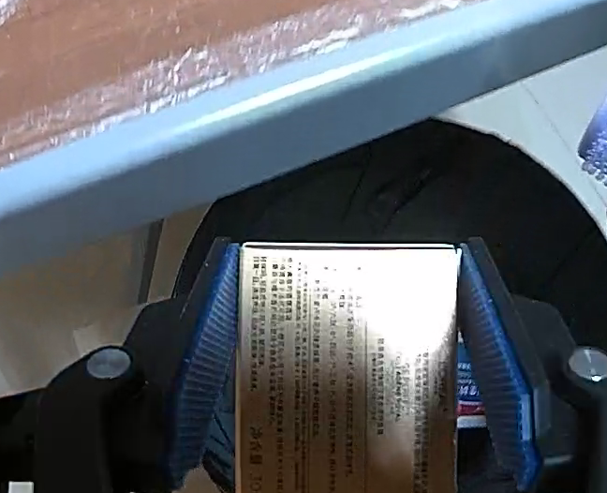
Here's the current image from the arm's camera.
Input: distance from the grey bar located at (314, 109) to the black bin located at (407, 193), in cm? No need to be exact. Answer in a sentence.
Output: A string stretched from the grey bar located at (314, 109) to the black bin located at (407, 193) would measure 22 centimeters.
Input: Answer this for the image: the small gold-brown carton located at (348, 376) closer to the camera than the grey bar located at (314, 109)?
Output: Yes.
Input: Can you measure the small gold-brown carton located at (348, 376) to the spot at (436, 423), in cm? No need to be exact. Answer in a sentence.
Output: The segment joining the small gold-brown carton located at (348, 376) and the spot at (436, 423) has a length of 2 centimeters.
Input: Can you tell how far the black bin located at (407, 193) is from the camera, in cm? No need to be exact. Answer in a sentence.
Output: Looking through the camera, the black bin located at (407, 193) is about 36 centimeters away.
